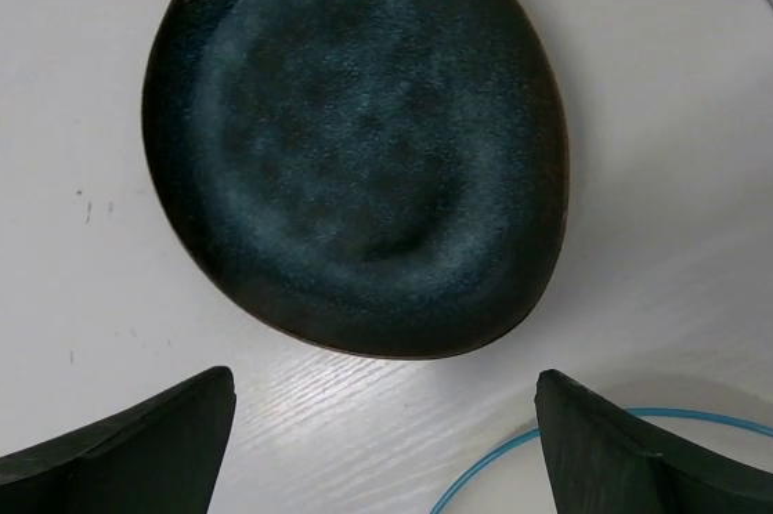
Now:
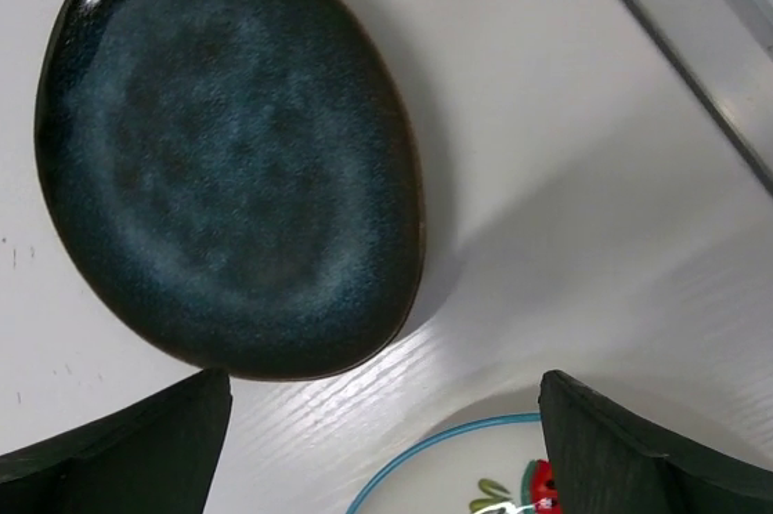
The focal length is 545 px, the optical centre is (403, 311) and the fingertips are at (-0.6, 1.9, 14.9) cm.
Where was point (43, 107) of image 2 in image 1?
[157, 58]
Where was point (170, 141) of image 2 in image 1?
[291, 107]
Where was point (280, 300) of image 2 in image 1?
[391, 277]
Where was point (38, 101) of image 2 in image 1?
[152, 52]
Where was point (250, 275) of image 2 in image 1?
[361, 250]
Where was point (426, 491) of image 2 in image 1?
[524, 481]
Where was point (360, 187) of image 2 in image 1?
[494, 172]
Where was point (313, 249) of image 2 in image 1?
[434, 229]
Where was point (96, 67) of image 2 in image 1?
[220, 24]
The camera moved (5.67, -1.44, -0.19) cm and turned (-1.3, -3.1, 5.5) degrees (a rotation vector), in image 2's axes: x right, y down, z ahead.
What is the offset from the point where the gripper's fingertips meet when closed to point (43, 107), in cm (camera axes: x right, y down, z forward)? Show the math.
Match in image 1: (157, 58)
Lens distortion: small
With the camera's turn undone = (157, 58) rotated by (1.3, 3.1, -5.5) degrees = (166, 72)
Disparity in x = 166 - 43 = 123 px
Pixels from centre = 166 - 403 = -237 px
Depth = (focal length * move right - pixels from centre * move ahead) / disparity = (545 * 5.67 - (-237) * (-0.19)) / 123 = (3090.15 - 45.03) / 123 = 3045.12 / 123 = 24.8 cm
Right of the camera ~ -16.7 cm
Down from the camera ~ -9.4 cm
Offset = (right, down, depth) - fingertips = (-16.7, -9.4, 24.8) - (-0.6, 1.9, 14.9) = (-16.1, -11.3, 9.9) cm
Is that point where the fingertips would close? no
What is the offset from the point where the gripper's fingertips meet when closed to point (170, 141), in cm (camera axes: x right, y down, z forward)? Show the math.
Match in image 1: (291, 107)
Lens distortion: small
With the camera's turn undone = (291, 107) rotated by (1.3, 3.1, -5.5) degrees = (301, 105)
Disparity in x = 301 - 170 = 131 px
Pixels from centre = 301 - 403 = -102 px
Depth = (focal length * move right - pixels from centre * move ahead) / disparity = (545 * 5.67 - (-102) * (-0.19)) / 131 = (3090.15 - 19.38) / 131 = 3070.77 / 131 = 23.4 cm
Right of the camera = (x - centre x) * depth / focal length = (170 - 403) * 23.4 / 545 = -10.0 cm
Down from the camera = (y - centre y) * depth / focal length = (141 - 311) * 23.4 / 545 = -7.3 cm
Offset = (right, down, depth) - fingertips = (-10.0, -7.3, 23.4) - (-0.6, 1.9, 14.9) = (-9.4, -9.2, 8.5) cm
Is that point where the fingertips would close? no
